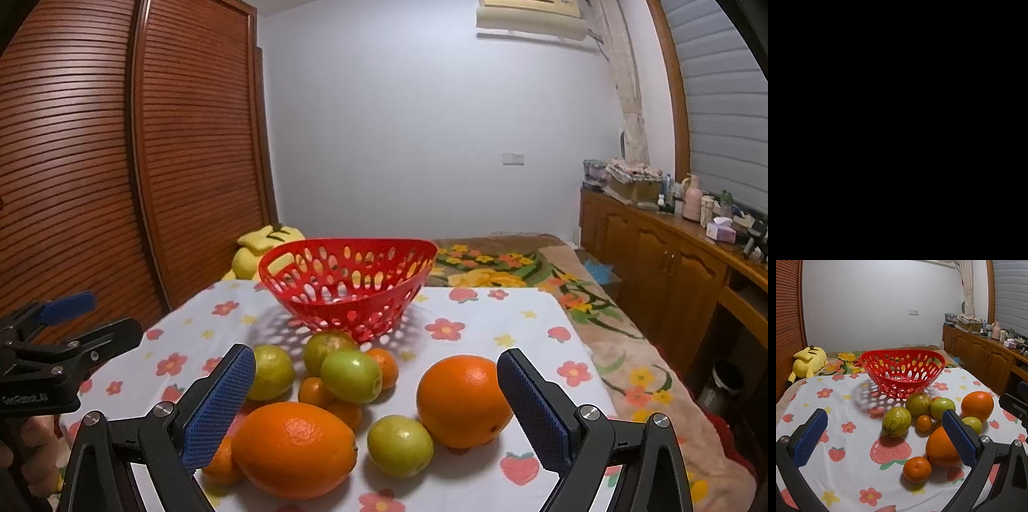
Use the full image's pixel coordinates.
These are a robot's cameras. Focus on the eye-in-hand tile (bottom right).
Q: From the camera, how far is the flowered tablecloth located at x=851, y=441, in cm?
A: Looks like 24.7 centimetres.
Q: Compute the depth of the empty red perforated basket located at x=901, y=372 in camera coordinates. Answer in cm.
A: About 49.0 centimetres from the camera.
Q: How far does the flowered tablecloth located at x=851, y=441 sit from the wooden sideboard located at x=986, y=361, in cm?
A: Around 168.3 centimetres, point to point.
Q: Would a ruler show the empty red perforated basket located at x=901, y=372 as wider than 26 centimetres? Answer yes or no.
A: no
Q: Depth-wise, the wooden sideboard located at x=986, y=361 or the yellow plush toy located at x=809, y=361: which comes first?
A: The closer one is the yellow plush toy.
